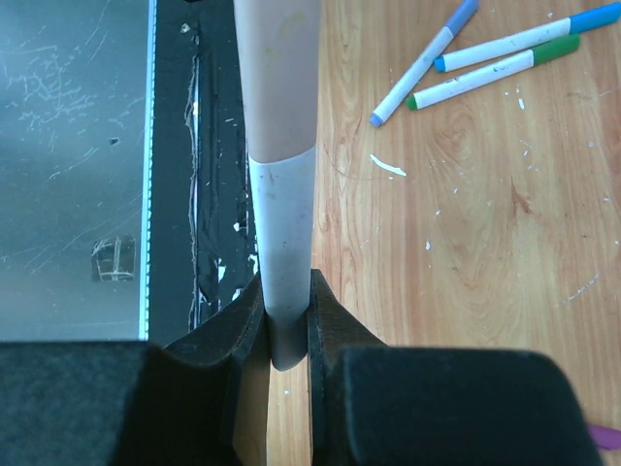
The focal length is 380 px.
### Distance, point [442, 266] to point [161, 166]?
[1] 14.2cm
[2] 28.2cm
[2]

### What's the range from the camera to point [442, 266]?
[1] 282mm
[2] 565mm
[1]

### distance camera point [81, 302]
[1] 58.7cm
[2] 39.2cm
[2]

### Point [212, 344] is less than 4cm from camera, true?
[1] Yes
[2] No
[2]

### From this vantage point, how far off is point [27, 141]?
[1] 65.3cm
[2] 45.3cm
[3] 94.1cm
[2]

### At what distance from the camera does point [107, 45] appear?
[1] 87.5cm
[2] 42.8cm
[2]

